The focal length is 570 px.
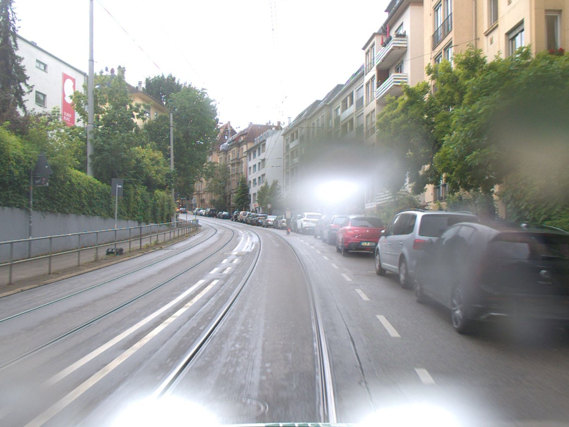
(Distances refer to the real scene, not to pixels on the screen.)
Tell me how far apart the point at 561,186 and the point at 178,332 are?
10.4 meters

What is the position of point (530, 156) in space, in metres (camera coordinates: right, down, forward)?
(5.88, -1.31, 13.77)

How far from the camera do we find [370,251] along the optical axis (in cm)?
2087

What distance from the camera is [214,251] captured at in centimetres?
2398

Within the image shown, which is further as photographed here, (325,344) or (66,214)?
(66,214)

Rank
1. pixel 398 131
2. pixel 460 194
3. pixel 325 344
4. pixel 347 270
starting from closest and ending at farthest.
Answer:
pixel 325 344
pixel 347 270
pixel 398 131
pixel 460 194

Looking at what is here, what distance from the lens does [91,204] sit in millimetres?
24744

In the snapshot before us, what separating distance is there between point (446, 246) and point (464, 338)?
2505 mm

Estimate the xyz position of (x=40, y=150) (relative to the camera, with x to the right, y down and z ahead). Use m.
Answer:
(-8.32, -2.05, 19.51)

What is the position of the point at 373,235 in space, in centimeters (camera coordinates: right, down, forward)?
(325, 77, 2089)

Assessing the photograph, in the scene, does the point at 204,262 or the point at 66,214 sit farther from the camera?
the point at 66,214

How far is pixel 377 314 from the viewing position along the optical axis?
8926mm

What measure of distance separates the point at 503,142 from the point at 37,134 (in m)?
15.4

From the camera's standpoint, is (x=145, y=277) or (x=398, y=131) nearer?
(x=145, y=277)

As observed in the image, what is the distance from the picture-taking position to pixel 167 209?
1873 inches

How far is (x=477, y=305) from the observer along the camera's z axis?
725cm

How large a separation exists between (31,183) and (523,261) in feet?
53.3

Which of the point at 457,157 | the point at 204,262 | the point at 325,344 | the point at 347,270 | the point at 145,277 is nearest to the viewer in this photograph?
the point at 325,344

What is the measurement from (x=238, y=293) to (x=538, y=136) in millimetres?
8286

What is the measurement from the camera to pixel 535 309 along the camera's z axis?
696 cm

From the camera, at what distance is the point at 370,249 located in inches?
822

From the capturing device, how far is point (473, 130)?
17.3m

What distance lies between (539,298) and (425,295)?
3210 mm
